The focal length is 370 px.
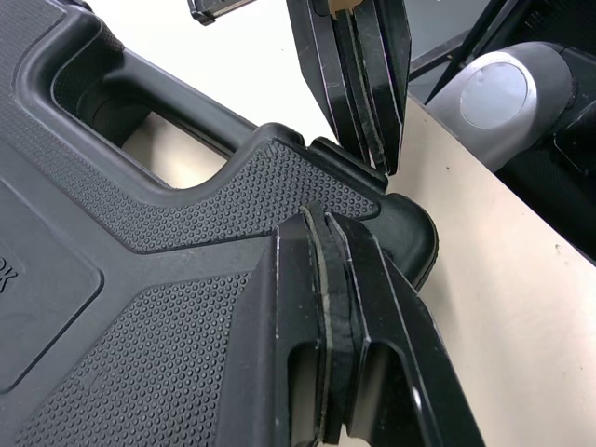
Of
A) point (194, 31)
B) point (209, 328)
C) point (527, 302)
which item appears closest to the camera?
point (209, 328)

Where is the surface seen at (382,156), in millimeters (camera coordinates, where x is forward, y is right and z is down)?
(115, 26, -21)

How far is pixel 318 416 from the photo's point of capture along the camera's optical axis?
2.44 inches

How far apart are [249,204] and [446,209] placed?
0.09 m

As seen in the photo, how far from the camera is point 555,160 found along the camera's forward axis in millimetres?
309

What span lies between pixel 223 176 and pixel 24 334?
0.243ft

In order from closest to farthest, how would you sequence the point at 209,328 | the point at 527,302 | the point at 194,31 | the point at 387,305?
the point at 387,305
the point at 209,328
the point at 527,302
the point at 194,31

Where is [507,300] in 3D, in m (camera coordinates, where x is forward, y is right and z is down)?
(0.138, 0.080, 0.029)

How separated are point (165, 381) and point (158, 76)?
130 millimetres

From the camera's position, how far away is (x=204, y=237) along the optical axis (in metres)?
0.11

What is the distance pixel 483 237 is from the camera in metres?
0.15

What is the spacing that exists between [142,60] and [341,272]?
0.15 metres

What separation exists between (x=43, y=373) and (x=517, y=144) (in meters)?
0.33

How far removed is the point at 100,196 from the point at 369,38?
0.10 m

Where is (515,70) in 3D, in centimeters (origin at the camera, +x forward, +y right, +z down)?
(28.0, 16.9, -11.9)

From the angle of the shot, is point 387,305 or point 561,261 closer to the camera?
point 387,305

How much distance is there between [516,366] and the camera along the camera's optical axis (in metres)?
0.13

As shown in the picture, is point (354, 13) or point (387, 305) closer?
point (387, 305)

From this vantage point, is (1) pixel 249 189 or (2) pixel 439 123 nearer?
(1) pixel 249 189

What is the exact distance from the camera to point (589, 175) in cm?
29.2

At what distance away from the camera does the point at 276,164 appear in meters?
0.12

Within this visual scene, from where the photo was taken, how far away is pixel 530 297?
0.14 meters

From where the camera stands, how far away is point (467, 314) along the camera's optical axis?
13.8cm
